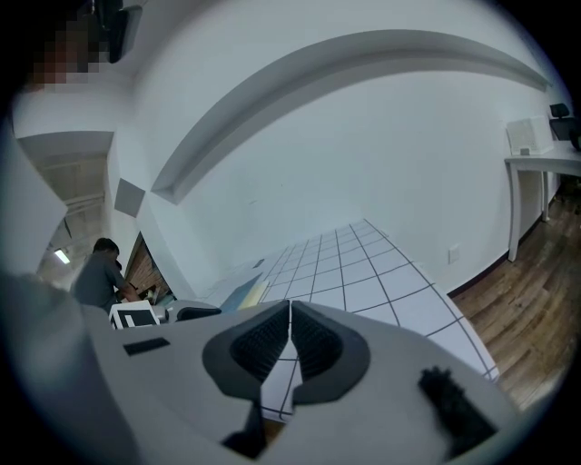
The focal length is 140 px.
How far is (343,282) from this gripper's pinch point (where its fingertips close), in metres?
0.178

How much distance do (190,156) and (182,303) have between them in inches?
30.91

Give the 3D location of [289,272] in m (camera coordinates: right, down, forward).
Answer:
(-0.010, 0.121, 0.401)

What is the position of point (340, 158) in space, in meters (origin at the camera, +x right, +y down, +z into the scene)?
(0.194, -0.295, 0.496)

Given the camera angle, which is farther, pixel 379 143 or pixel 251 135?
pixel 251 135

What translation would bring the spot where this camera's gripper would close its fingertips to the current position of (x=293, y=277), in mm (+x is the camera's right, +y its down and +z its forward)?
(10, 70, 250)

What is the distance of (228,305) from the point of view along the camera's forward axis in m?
0.330

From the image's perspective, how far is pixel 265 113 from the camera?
49.5 cm

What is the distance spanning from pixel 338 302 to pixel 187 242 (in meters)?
0.957

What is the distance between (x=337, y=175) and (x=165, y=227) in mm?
1001

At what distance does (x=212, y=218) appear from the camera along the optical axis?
736 millimetres

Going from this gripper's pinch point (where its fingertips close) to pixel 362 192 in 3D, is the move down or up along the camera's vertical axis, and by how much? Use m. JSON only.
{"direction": "up", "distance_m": 0.213}

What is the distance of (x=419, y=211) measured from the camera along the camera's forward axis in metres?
0.471

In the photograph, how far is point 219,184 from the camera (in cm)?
65.8

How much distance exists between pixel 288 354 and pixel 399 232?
637 mm

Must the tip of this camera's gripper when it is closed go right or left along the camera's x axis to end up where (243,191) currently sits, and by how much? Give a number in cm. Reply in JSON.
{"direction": "left", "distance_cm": 23.4}

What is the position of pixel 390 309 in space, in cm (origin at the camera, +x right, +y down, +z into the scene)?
(12.9, 10.2, 14.2)

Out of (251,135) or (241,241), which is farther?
(241,241)

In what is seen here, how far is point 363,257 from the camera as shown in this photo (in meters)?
0.290

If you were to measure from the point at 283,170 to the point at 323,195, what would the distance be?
0.206 meters

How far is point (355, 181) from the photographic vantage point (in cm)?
51.1

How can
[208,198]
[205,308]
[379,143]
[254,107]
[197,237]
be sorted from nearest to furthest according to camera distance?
[205,308] < [379,143] < [254,107] < [208,198] < [197,237]

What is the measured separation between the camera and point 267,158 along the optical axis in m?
0.564

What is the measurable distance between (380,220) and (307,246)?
0.340 metres

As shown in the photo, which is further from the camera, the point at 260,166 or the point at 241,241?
the point at 241,241

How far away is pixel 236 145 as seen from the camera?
57.2 centimetres

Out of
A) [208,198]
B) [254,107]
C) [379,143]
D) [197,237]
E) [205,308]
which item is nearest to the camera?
[205,308]
